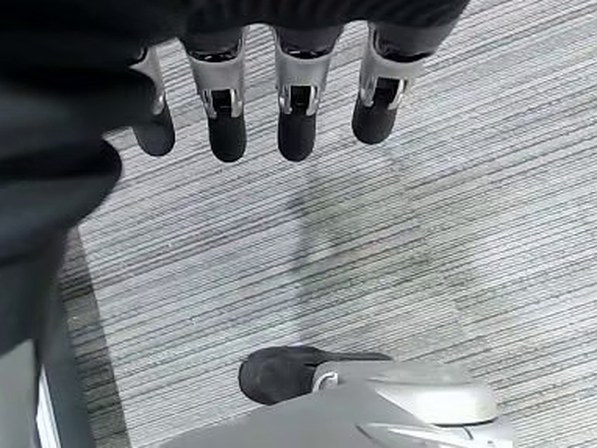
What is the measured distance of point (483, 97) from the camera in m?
0.597

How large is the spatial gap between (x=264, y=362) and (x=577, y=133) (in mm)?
434

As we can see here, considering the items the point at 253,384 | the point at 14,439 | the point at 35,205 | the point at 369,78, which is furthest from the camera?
the point at 253,384

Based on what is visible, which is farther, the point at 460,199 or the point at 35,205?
the point at 460,199

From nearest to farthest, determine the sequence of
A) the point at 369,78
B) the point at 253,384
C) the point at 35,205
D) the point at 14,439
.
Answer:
the point at 35,205 < the point at 14,439 < the point at 369,78 < the point at 253,384

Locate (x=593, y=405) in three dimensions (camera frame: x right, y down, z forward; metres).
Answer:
(0.310, 0.190, 0.575)

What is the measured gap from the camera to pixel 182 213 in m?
0.595

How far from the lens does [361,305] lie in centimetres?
57.9

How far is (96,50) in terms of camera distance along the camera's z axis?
0.060m

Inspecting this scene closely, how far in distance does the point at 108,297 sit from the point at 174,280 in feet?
0.273

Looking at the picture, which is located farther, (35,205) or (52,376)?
(52,376)

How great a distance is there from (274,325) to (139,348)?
16.1 centimetres

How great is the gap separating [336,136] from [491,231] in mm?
205

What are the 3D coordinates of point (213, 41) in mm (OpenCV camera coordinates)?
(-26, -56, 147)

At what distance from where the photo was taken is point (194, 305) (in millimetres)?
586

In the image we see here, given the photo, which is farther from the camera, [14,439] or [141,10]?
[14,439]

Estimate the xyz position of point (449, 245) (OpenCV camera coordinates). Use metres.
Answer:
(0.169, 0.024, 0.584)

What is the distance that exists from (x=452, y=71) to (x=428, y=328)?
0.302m

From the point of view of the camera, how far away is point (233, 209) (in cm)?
59.3

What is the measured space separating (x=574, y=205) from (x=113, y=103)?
61.6cm

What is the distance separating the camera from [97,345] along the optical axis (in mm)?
567

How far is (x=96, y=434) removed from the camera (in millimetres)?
553

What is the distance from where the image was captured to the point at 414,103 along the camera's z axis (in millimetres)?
599
